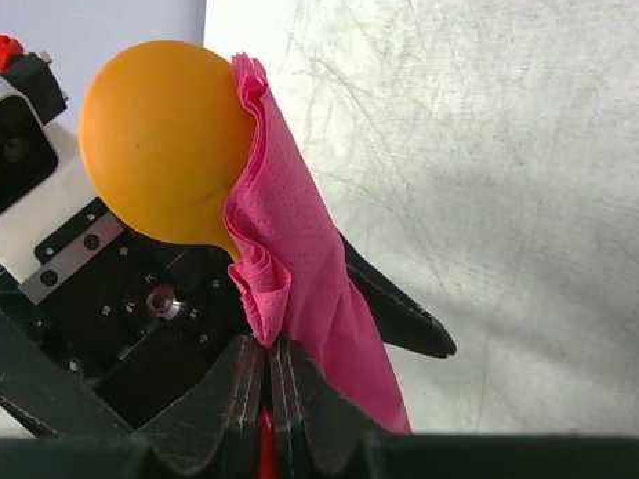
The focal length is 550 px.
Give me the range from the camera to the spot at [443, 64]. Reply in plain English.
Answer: Around 342 millimeters.
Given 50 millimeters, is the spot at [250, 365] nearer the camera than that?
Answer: no
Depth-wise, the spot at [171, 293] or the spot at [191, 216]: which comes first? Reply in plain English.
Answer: Closer: the spot at [191, 216]
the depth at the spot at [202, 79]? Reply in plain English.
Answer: Roughly 117 millimeters.
